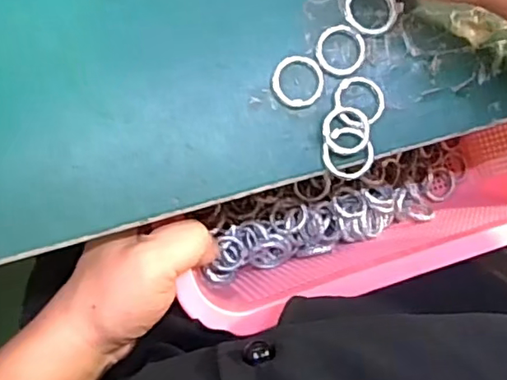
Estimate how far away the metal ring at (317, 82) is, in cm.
27.1
